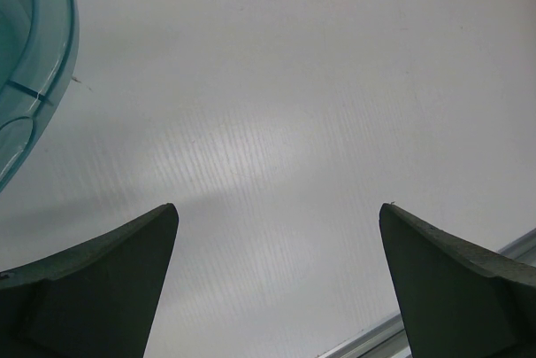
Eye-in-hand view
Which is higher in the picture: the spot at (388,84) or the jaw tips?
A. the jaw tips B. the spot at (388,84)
B

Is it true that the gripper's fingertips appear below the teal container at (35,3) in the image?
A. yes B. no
A

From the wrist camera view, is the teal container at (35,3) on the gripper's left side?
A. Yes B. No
A

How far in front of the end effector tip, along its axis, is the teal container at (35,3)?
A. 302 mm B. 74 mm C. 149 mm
B

